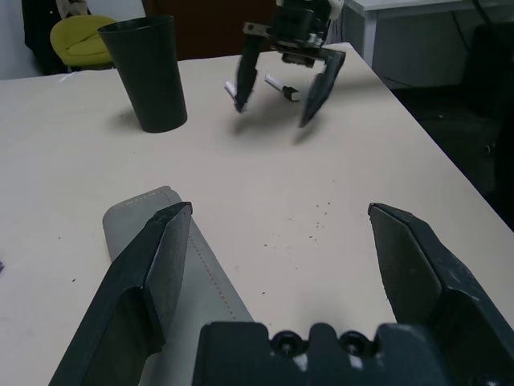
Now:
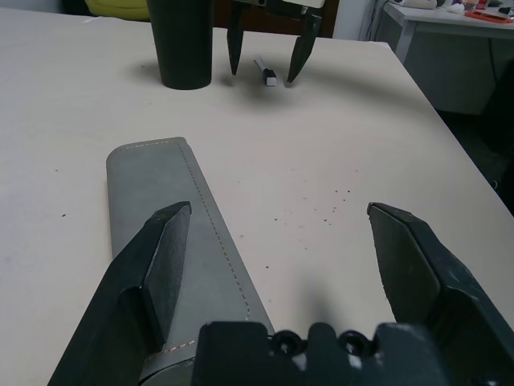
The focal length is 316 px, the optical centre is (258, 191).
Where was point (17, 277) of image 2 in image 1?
[39, 350]
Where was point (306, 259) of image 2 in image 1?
[298, 278]
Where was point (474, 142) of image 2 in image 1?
[459, 112]
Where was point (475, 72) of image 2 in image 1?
[445, 44]
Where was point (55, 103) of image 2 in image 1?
[45, 170]
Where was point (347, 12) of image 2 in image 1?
hidden
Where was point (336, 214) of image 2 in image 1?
[321, 228]
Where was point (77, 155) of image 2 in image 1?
[74, 219]
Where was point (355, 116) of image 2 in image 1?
[327, 125]
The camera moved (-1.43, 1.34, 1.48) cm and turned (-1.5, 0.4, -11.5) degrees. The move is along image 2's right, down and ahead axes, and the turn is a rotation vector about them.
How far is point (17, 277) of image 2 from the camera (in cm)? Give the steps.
Match in image 1: (39, 350)
Lens distortion: too large to triangulate
Estimated depth ≈ 15.9 cm
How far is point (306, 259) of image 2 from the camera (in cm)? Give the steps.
Match in image 1: (298, 278)
Lens distortion: small
With the camera's turn undone = (298, 278) rotated by (1.5, -0.4, 11.5) degrees = (278, 275)
Shift in x = 278 − 306 = -28 px
Pixels from centre = 278 − 258 = 20 px
Depth = (focal length × move right − pixels from centre × move ahead) / shift = (316 × (-1.43) − 20 × 1.48) / (-28) = (-451.88 − 29.6) / (-28) = -481.48 / (-28) = 17.2 cm
